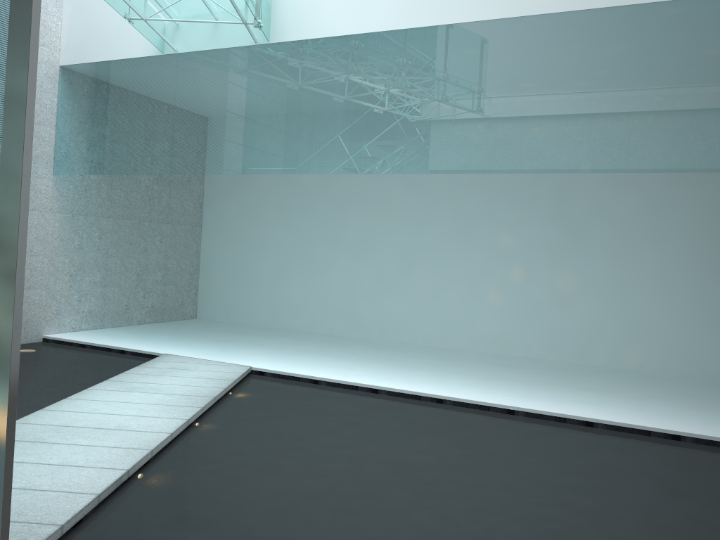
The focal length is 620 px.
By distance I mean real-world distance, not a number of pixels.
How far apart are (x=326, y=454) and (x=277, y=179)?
502cm

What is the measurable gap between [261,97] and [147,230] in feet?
9.64

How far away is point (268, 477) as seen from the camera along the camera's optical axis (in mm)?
2803

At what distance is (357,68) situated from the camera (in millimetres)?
4766

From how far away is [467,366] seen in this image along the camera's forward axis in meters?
5.65

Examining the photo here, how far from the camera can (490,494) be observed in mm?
2739

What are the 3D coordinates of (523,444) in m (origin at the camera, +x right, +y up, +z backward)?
(0.92, -1.11, -3.52)

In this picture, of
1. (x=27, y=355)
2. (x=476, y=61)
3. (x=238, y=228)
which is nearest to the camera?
(x=476, y=61)

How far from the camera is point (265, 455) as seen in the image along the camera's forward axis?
308 cm

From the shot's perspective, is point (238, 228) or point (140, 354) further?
point (238, 228)

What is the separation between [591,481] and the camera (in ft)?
9.78

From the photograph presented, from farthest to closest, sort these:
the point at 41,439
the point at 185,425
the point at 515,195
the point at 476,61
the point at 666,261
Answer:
1. the point at 515,195
2. the point at 666,261
3. the point at 476,61
4. the point at 185,425
5. the point at 41,439

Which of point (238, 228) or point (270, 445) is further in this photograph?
point (238, 228)

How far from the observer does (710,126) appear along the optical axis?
3.77 meters

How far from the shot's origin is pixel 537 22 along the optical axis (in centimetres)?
421

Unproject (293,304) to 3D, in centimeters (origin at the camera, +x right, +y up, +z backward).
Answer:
(-81, -68, -758)

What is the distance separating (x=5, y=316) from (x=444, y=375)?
3908 mm

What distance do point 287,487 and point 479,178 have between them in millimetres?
4642

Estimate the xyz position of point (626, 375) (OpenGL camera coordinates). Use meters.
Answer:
(2.40, -1.15, -5.63)

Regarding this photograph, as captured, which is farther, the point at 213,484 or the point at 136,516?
the point at 213,484

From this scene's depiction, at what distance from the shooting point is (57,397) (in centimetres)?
399

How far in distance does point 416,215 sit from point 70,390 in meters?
4.00

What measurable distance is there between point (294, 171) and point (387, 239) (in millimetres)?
2338
